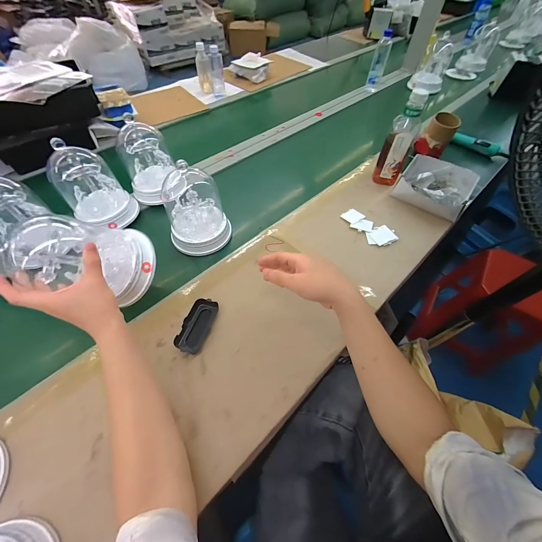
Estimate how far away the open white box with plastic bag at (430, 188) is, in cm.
74.7
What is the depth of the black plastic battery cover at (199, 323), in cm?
49.6
